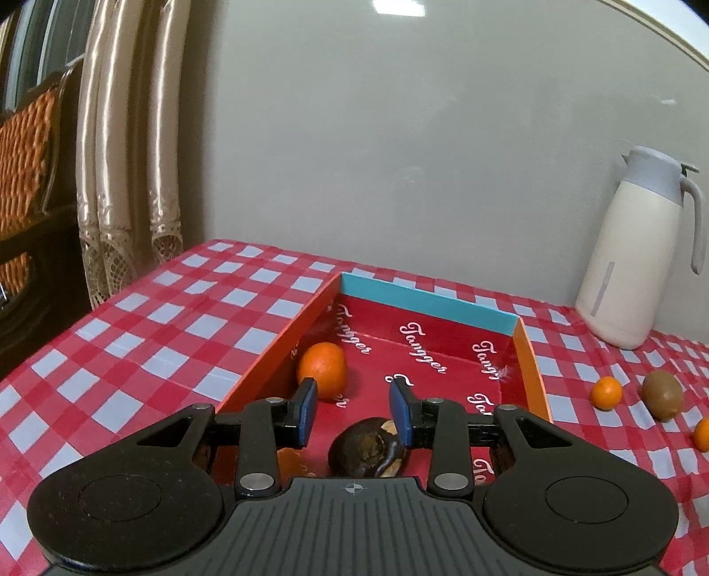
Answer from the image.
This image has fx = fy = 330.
Give me the range from the camera to the point at 214,399. Use cm. Answer: Looks like 21.0 cm.
Need the farther of the point at 379,63 and the point at 558,461 from the camera. Answer: I'd go with the point at 379,63.
The point at 520,391 and the point at 551,383: which one is nearer to the camera? Answer: I'd say the point at 520,391.
distance camera the point at 212,136
Use cm. Answer: It's roughly 47.0 cm from the lens.
Checking: how far is the point at 148,352 from my camera right now, in cm? Answer: 23.9 cm, roughly.
